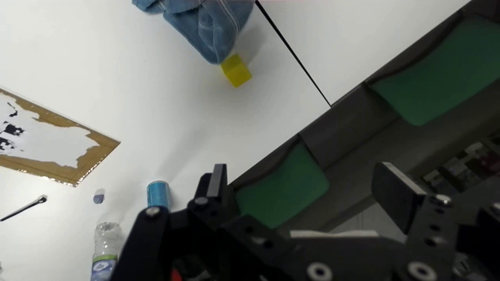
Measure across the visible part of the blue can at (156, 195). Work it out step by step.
Real span ≈ 7.0 cm
Opposite edges: (146, 196), (170, 195)
Span in pixels = √((170 - 146)² + (196 - 195)²) = 24 px
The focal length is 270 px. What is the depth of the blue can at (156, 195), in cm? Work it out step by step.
Depth = focal length × real span / span in pixels = 270 × 7.0 / 24 = 78.8 cm
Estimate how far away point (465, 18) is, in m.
1.116
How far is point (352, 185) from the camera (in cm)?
167.8
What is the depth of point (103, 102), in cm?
61.0
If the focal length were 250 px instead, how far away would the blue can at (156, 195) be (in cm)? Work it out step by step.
Depth = focal length × real span / span in pixels = 250 × 7.0 / 24 = 72.9 cm
